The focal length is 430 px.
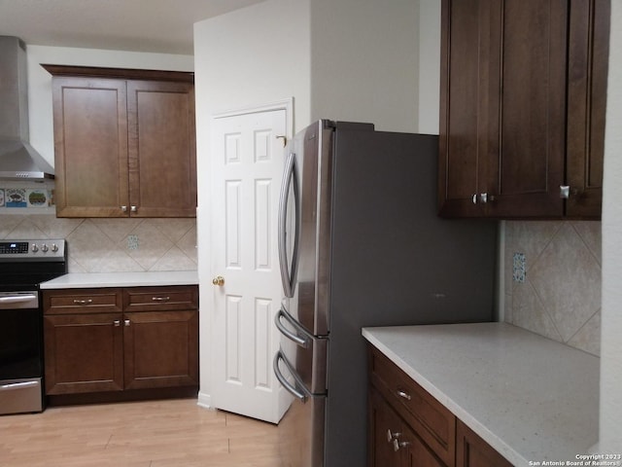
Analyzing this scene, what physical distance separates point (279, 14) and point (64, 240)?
2.40 metres

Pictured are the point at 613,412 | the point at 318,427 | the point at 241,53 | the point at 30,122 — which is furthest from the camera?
the point at 30,122

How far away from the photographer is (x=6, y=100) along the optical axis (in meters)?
3.23

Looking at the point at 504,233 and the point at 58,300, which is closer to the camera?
the point at 504,233

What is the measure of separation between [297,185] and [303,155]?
0.49 feet

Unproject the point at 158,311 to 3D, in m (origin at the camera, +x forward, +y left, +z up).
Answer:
(3.10, 1.09, -0.56)

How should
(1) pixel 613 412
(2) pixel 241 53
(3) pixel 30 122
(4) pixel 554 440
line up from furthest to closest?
(3) pixel 30 122
(2) pixel 241 53
(4) pixel 554 440
(1) pixel 613 412

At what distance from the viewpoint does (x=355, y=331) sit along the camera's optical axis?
5.60ft

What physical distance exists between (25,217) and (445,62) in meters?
3.33

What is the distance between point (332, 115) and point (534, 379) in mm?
1795

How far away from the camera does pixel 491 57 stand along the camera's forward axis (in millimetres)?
1372

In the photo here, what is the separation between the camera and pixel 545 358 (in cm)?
134

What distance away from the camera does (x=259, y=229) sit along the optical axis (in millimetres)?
2789

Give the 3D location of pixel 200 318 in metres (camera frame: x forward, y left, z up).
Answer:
(3.09, 0.78, -0.60)

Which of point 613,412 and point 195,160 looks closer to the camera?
point 613,412

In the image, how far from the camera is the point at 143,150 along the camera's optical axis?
325 cm

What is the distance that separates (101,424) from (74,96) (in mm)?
2292

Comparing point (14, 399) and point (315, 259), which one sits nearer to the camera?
point (315, 259)

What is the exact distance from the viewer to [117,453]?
2443 millimetres

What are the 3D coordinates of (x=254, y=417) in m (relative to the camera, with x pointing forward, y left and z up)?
(2.87, 0.37, -1.21)

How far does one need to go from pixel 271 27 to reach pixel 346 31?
0.49 m

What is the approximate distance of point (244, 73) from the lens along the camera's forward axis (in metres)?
2.80

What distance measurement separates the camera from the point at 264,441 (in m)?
2.61
